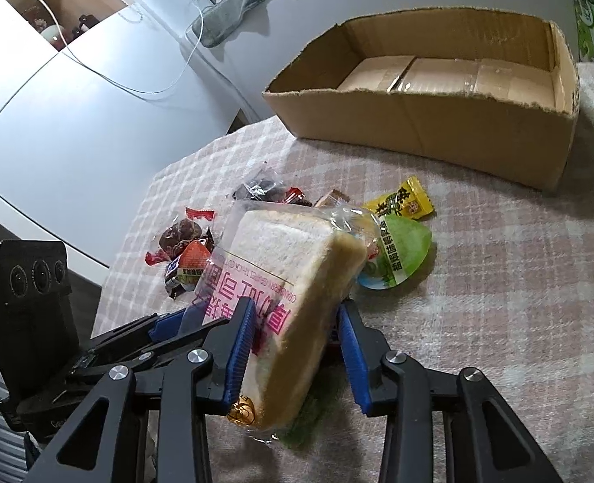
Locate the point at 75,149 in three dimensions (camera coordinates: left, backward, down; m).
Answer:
(0.423, -0.356, -0.174)

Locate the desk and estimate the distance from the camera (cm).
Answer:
(508, 310), 10.0 cm

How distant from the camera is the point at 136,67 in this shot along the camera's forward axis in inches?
17.93

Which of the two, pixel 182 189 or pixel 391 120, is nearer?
pixel 391 120

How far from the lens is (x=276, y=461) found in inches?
4.73

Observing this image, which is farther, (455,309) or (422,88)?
(422,88)

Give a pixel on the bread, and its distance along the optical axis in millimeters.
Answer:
(291, 293), 110 millimeters

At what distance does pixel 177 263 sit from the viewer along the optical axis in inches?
9.46

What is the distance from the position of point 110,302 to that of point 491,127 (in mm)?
488

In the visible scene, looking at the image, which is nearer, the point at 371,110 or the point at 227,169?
the point at 371,110

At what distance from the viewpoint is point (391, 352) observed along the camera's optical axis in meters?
0.079

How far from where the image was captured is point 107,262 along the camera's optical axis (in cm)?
41.5

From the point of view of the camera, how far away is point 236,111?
2.507 ft

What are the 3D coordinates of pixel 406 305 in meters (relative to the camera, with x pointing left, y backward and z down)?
(-0.060, -0.134, 0.035)

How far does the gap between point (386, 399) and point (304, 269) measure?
62mm

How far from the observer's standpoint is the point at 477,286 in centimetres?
11.6

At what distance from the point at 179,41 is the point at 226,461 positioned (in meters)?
0.884

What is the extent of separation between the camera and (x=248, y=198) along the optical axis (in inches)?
8.52

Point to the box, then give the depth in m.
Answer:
(429,115), 0.126 m

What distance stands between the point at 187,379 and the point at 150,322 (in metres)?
0.119
